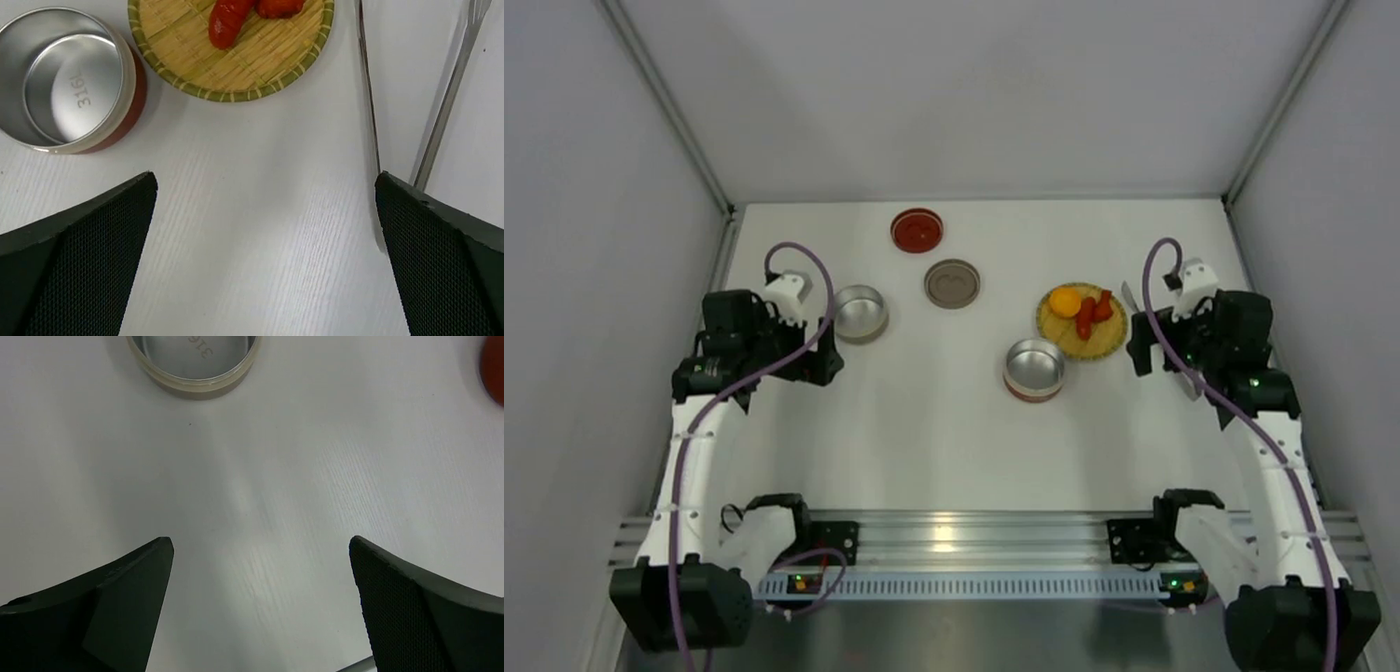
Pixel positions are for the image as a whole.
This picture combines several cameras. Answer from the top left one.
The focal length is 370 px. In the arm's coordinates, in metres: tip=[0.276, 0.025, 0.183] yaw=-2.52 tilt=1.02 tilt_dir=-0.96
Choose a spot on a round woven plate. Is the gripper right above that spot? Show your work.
Round woven plate: at (245, 63)
Spot straight below the gripper: (262, 181)
Gap right in the image ≈ -0.016 m
Gap up in the image ≈ 0.101 m
Image right, in the arm's axes = (cos(yaw), sin(yaw)) = (cos(-2.52), sin(-2.52)) = (-0.813, -0.582)
Image up, in the arm's axes = (-sin(yaw), cos(yaw)) = (0.582, -0.813)
Move = gap right × image right + gap up × image up = -0.016 × (-0.813, -0.582) + 0.101 × (0.582, -0.813) = (0.072, -0.073) m
Goal = tip + move = (0.276, 0.025) + (0.072, -0.073) = (0.348, -0.048) m
Distance to move = √(0.072² + (-0.073)²) = 0.103 m
Lined up (within 0.02 m)? 0.103 ≥ 0.02, so no
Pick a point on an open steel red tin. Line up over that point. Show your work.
Open steel red tin: at (68, 85)
Spot straight below the gripper: (262, 181)
Gap right in the image ≈ -0.171 m
Gap up in the image ≈ 0.082 m
Image right, in the arm's axes = (cos(yaw), sin(yaw)) = (cos(-2.52), sin(-2.52)) = (-0.813, -0.582)
Image up, in the arm's axes = (-sin(yaw), cos(yaw)) = (0.582, -0.813)
Move = gap right × image right + gap up × image up = -0.171 × (-0.813, -0.582) + 0.082 × (0.582, -0.813) = (0.187, 0.033) m
Goal = tip + move = (0.276, 0.025) + (0.187, 0.033) = (0.463, 0.058) m
Distance to move = √(0.187² + 0.033²) = 0.190 m
Lined up to begin with (within 0.02 m)? 0.190 ≥ 0.02, so no
